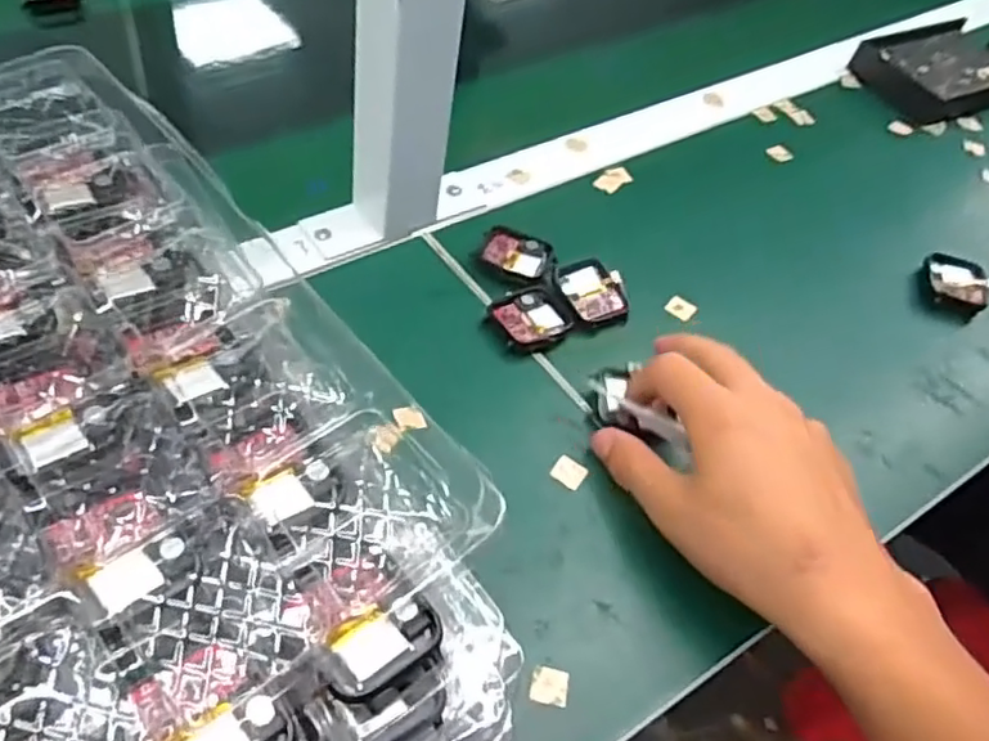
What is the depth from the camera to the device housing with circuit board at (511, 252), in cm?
47.2
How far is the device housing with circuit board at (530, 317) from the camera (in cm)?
44.2
